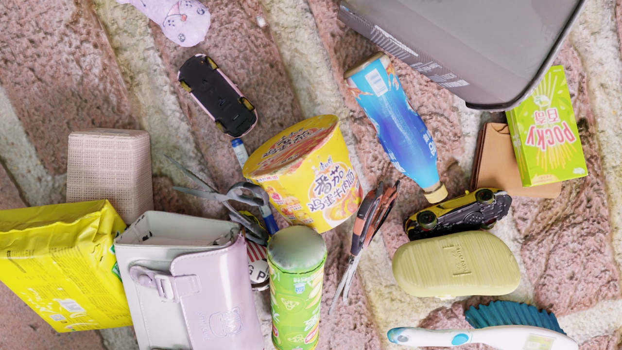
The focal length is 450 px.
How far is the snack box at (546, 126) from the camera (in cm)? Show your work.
Edge pixels: (550, 67), (576, 178)
True size across the view ~ 15.5 cm
Size in pixels = sqrt((576 - 550)**2 + (178 - 67)**2) = 114 px
Depth = focal length * true size / size in pixels = 450 * 15.5 / 114 = 61.2 cm
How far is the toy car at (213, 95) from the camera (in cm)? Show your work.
Edge pixels: (186, 60), (249, 132)
True size across the view ~ 12.5 cm
Size in pixels = sqrt((249 - 186)**2 + (132 - 60)**2) = 96 px
Depth = focal length * true size / size in pixels = 450 * 12.5 / 96 = 58.6 cm
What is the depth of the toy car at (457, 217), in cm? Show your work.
Edge pixels: (403, 222), (510, 205)
True size across the view ~ 15.7 cm
Size in pixels = sqrt((510 - 403)**2 + (222 - 205)**2) = 108 px
Depth = focal length * true size / size in pixels = 450 * 15.7 / 108 = 65.4 cm
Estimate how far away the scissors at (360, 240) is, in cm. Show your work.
Edge pixels: (390, 186), (327, 313)
True size across the view ~ 19.7 cm
Size in pixels = sqrt((390 - 327)**2 + (313 - 186)**2) = 142 px
Depth = focal length * true size / size in pixels = 450 * 19.7 / 142 = 62.4 cm
